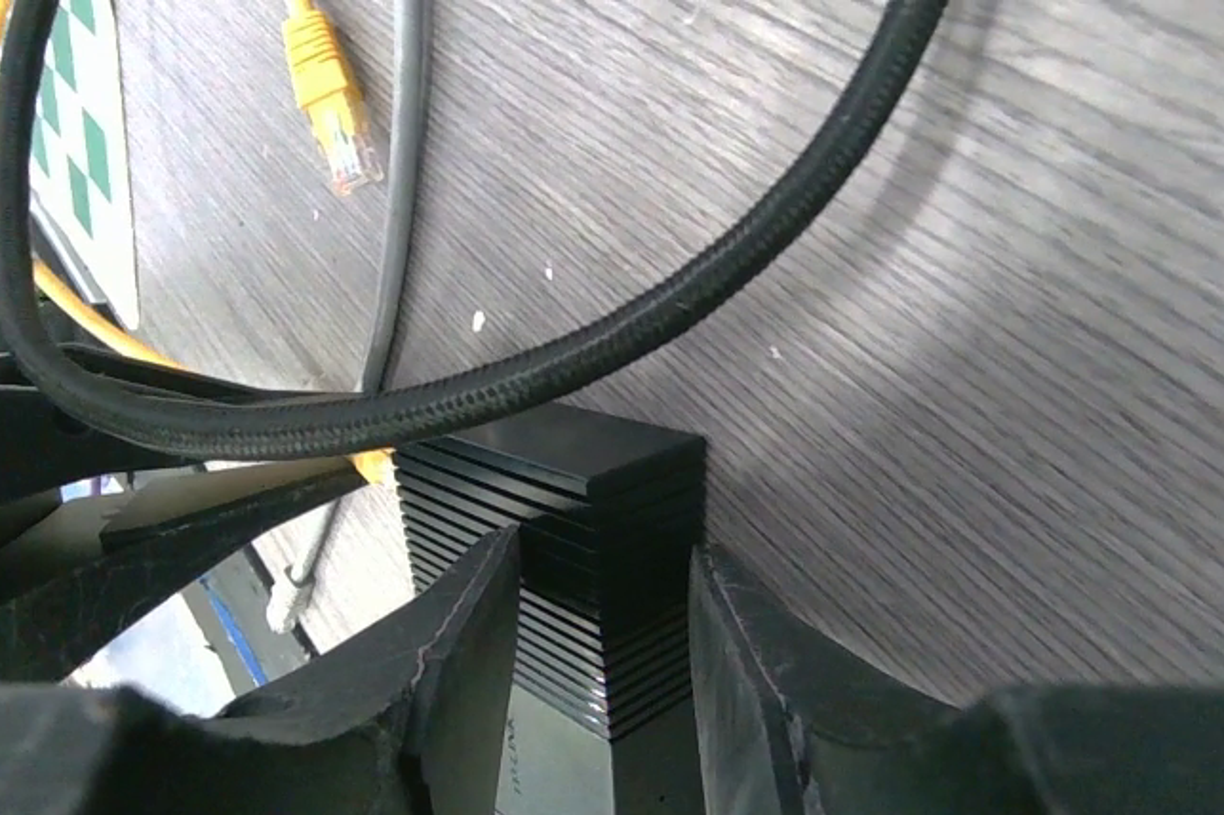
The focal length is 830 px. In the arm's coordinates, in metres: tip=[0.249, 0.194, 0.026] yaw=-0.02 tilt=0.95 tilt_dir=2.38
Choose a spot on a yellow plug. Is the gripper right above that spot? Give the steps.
Yellow plug: at (320, 71)
Where the gripper would land: (602, 552)
Offset right in the image ≈ -0.104 m
Offset up in the image ≈ 0.091 m
Image right, in the arm's axes = (cos(yaw), sin(yaw)) = (cos(-0.02), sin(-0.02)) = (1.000, -0.020)
Image up, in the arm's axes = (-sin(yaw), cos(yaw)) = (0.020, 1.000)
Move = offset right × image right + offset up × image up = -0.104 × (1.000, -0.020) + 0.091 × (0.020, 1.000) = (-0.102, 0.093) m
Goal = tip + move = (0.249, 0.194) + (-0.102, 0.093) = (0.147, 0.287) m
Distance to move = √((-0.102)² + 0.093²) = 0.138 m
Lined up (within 0.02 m)? 0.138 ≥ 0.02, so no
